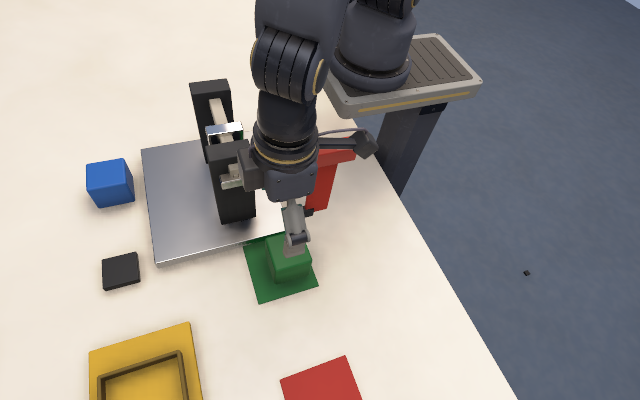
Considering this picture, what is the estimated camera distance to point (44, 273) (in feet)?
1.794

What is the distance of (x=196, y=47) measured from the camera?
0.921 meters

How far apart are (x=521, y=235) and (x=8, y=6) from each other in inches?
78.46

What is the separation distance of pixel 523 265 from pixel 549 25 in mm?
2393

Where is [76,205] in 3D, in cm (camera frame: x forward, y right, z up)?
(62.0, -41.7, -0.9)

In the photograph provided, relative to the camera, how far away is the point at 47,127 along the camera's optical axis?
713 millimetres

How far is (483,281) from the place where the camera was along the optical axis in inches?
59.26

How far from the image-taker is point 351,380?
506mm

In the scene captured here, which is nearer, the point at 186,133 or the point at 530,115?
the point at 186,133

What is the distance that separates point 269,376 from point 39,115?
684 millimetres

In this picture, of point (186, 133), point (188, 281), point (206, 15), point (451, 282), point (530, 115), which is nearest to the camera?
point (188, 281)

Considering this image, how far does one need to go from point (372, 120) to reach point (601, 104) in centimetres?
159.6

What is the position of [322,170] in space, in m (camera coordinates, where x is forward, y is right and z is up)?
(0.510, 0.004, 0.042)

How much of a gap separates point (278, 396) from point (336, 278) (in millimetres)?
193

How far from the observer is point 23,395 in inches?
17.93

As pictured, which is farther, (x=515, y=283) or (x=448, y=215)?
(x=448, y=215)

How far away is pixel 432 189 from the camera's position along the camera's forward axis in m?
1.768

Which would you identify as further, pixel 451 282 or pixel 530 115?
pixel 530 115

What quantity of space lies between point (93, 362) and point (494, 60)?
9.242ft

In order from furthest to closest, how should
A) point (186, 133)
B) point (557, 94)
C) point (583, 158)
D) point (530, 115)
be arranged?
point (557, 94), point (530, 115), point (583, 158), point (186, 133)

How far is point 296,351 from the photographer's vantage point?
1.716ft

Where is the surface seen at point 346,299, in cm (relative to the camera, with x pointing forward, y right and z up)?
(57.7, 4.2, -15.9)

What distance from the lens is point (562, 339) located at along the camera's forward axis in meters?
1.398
